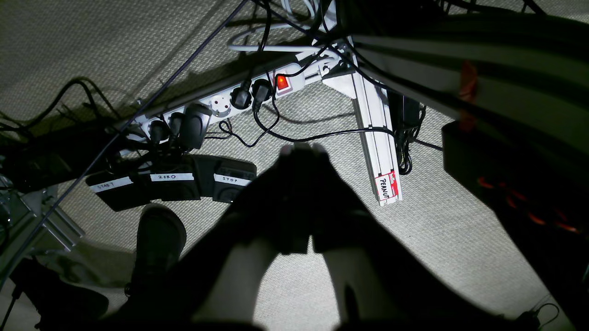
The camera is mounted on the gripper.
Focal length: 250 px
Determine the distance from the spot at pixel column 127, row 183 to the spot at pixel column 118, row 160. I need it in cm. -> 5.1 cm
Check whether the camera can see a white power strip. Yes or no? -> yes
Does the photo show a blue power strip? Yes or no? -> no
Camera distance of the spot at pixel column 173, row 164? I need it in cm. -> 49.7 cm
